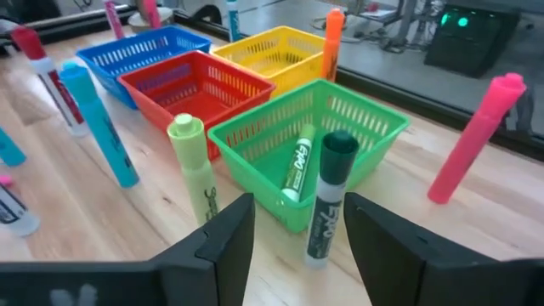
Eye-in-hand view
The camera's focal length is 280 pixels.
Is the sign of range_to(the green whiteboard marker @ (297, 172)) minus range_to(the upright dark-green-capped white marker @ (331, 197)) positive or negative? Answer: positive
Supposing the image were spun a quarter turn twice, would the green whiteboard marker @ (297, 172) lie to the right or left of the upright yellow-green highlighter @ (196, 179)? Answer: left
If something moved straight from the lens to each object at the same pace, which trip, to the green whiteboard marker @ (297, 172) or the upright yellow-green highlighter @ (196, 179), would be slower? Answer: the green whiteboard marker
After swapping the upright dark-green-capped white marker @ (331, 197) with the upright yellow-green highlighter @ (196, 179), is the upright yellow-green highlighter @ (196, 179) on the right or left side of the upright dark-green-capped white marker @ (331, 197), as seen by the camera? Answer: right
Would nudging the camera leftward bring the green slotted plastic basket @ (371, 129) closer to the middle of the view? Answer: no
